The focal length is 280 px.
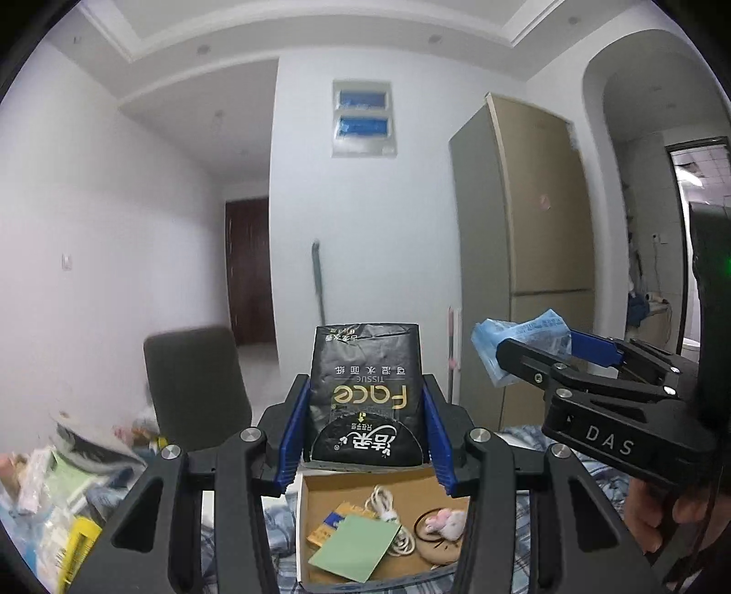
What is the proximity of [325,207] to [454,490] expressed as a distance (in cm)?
136.1

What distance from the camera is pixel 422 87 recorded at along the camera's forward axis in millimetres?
1242

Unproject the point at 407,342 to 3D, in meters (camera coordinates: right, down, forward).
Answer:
(0.019, 0.015, 0.123)

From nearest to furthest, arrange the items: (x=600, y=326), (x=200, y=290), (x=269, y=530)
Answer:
(x=269, y=530)
(x=600, y=326)
(x=200, y=290)

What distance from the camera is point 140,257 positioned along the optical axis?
1.71m

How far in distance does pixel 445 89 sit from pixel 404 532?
1925 mm

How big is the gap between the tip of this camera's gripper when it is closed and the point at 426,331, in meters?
1.34

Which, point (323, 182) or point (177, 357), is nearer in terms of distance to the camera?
point (177, 357)

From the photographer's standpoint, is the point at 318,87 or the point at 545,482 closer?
the point at 545,482

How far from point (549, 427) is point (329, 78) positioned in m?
1.75

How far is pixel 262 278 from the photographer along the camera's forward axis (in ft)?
12.23

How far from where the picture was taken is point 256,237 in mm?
3657

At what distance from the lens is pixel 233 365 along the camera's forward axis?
37.14 inches

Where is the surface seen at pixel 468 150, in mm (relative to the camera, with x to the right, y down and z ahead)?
(483, -736, 1096)

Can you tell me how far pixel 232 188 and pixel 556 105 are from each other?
13.183ft

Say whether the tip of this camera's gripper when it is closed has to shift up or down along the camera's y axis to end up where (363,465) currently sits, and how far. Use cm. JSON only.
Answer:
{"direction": "down", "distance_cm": 2.3}

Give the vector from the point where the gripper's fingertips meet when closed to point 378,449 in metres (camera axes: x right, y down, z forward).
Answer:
(0.005, 0.017, -0.036)

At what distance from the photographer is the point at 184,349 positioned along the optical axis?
0.79 m

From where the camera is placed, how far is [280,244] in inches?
50.75

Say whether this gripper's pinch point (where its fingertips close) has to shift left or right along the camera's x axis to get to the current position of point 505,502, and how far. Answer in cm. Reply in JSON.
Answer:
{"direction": "right", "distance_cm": 3.4}

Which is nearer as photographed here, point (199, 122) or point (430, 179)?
point (430, 179)

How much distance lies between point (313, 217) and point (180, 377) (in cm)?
92.4

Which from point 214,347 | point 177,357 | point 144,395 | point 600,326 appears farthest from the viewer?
point 144,395

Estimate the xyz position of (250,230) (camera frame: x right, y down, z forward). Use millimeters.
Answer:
(-1623, -1111, 3643)

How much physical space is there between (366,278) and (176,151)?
2490 millimetres

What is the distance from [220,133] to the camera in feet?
6.73

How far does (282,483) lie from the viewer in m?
0.07
